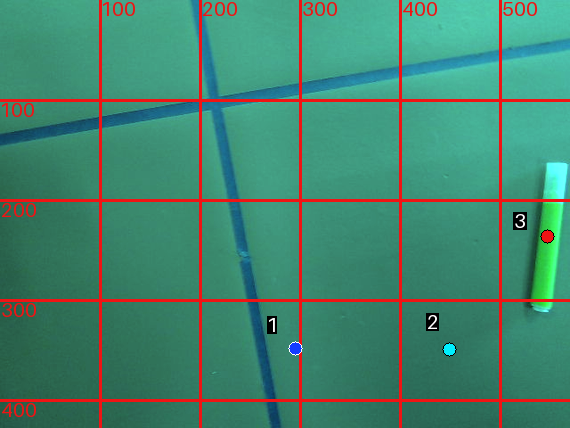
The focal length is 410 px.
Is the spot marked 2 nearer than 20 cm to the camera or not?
No
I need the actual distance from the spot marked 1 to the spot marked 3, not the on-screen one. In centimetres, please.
Around 24.9 cm
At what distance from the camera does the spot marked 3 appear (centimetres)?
Around 37.5 cm
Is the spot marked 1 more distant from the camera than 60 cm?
No
